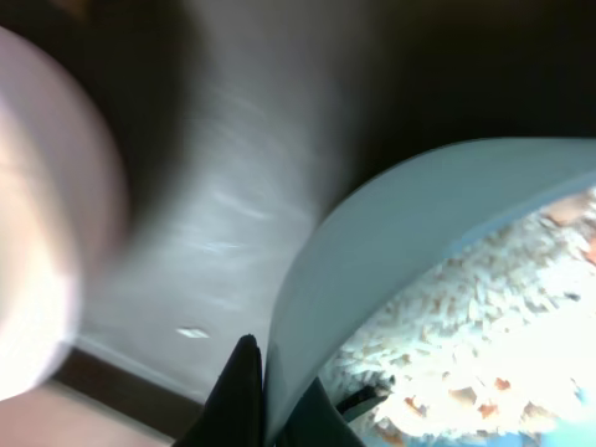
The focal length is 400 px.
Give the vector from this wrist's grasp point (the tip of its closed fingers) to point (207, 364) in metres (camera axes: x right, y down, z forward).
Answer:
(-0.026, 0.020, 0.060)

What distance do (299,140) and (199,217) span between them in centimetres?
4.1

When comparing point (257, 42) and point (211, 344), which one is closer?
point (257, 42)

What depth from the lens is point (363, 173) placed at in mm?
118

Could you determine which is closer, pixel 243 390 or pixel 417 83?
pixel 243 390

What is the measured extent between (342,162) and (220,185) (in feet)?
0.124

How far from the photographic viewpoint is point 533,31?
101mm

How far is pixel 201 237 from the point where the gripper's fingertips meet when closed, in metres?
0.053

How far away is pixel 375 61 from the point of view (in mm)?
107

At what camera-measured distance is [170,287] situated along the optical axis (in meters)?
0.142

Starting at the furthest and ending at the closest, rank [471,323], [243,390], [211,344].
[211,344], [471,323], [243,390]

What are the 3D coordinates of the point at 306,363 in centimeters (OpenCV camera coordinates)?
(0.1, 2.3, 6.7)

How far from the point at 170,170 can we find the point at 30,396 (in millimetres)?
141

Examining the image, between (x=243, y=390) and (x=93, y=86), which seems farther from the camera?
(x=93, y=86)

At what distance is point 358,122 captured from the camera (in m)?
0.113

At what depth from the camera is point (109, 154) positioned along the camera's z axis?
0.404ft

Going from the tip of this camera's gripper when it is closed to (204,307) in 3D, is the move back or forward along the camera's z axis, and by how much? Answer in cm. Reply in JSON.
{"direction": "forward", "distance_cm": 4.9}

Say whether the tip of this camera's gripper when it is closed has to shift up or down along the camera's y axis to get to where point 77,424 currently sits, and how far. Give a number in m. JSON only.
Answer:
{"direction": "down", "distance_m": 0.061}

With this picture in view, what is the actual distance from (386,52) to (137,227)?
0.094m

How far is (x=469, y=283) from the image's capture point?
122 millimetres

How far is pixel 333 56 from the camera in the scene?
10.7cm

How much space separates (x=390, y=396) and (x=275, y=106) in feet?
0.317

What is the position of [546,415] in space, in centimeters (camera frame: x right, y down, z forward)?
(7.4, 5.7, 12.8)

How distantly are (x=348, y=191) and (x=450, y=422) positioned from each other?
0.080 meters

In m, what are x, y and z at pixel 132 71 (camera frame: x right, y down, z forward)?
(-0.048, -0.044, 0.113)

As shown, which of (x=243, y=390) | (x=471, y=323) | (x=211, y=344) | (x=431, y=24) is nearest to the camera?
(x=243, y=390)

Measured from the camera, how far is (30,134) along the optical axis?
0.277ft
